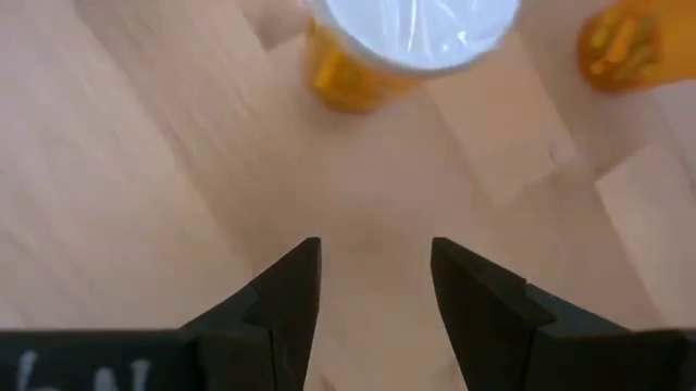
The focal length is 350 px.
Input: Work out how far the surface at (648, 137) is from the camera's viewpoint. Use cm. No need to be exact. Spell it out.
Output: sixteen centimetres
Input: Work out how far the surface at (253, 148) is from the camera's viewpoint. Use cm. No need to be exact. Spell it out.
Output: thirteen centimetres
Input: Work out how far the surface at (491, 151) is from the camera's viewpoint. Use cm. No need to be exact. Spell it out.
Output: fifteen centimetres
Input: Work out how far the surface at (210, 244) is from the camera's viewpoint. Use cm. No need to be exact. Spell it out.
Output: thirteen centimetres
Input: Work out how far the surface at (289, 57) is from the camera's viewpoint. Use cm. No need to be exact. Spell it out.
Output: thirteen centimetres
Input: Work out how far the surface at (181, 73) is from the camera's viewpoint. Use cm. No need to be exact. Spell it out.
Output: thirteen centimetres
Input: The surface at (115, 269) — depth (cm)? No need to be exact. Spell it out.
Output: twelve centimetres
